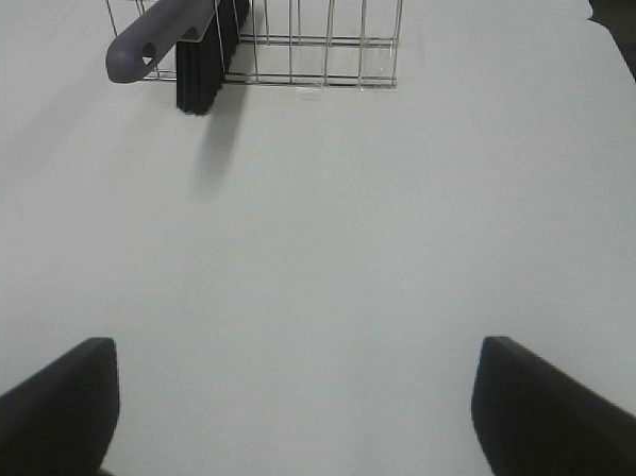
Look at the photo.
end effector to the brush handle at x=138, y=48 axial	11.9 inches
end effector lateral offset to the brush handle at x=138, y=48	left 4.1 inches
